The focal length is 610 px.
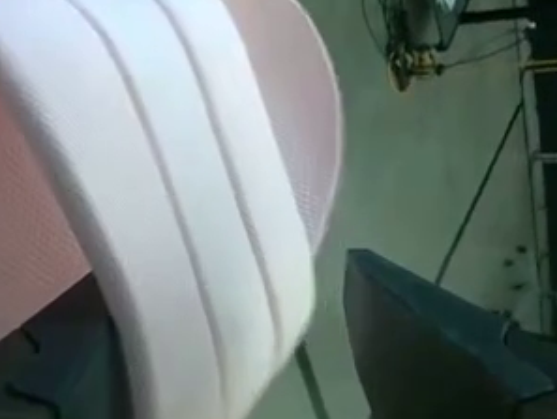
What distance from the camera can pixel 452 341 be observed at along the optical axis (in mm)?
78

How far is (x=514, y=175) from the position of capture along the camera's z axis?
13.192 feet

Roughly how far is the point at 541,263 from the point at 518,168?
78.3 cm

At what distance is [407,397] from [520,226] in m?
4.326

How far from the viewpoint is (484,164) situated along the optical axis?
12.379 ft

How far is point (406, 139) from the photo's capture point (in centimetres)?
294.3

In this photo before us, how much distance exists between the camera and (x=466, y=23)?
10.046 feet

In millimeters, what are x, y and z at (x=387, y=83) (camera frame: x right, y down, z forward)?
(474, -562, 2777)

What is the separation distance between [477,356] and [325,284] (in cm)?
247.1

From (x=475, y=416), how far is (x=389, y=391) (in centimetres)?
2.2

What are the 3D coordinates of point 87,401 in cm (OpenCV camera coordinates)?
(-2.1, 2.0, 6.5)

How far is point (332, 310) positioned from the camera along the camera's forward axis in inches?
102.34

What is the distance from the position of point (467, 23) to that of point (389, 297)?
3.258 metres

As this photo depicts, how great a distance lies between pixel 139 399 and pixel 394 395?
0.036m

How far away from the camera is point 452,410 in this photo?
0.254ft

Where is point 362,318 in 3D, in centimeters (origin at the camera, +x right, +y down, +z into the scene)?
(1.3, 1.7, 10.2)

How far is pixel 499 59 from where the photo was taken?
3737mm

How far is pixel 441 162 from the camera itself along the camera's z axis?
10.802 feet
